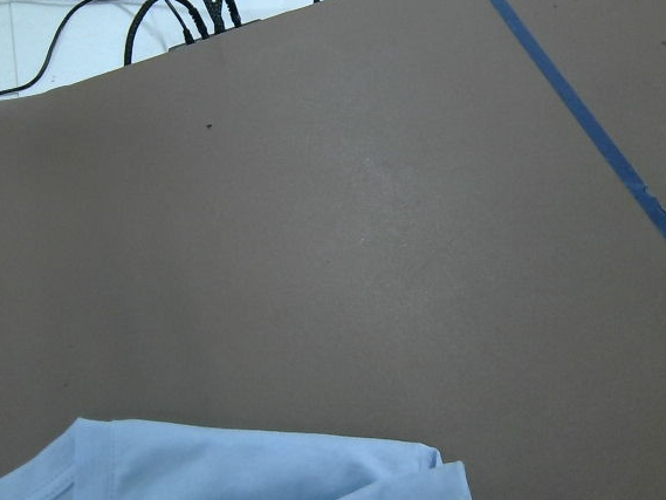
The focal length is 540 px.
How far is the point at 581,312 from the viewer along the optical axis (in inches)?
10.73

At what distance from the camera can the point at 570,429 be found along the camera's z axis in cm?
24.7

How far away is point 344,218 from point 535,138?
4.87 inches

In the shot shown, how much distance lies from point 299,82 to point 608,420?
0.873 feet

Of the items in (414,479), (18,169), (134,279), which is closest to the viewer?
(414,479)

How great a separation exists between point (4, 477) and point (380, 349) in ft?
0.636

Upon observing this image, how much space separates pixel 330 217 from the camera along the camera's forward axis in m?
0.311

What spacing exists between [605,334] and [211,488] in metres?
0.202

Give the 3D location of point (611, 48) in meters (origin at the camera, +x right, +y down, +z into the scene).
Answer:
(0.179, -0.129, 0.351)

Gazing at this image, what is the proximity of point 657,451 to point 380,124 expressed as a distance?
22.5 cm

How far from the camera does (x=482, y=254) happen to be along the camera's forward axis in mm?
292

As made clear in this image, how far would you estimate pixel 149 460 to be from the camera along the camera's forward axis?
0.255 m

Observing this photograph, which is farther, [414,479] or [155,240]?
[155,240]

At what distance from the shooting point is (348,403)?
0.262m

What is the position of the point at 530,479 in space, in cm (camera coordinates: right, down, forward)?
(8.8, 10.2, 24.0)

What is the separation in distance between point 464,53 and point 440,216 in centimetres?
12.6

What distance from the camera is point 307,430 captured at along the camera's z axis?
258 mm

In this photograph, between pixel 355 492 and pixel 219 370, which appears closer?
pixel 355 492

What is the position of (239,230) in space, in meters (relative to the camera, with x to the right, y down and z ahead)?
(-0.054, -0.012, 0.313)

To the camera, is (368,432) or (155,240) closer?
(368,432)

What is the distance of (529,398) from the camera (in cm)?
25.5

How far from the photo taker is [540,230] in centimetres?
29.6

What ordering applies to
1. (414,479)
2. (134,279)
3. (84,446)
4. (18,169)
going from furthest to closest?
(18,169), (134,279), (84,446), (414,479)
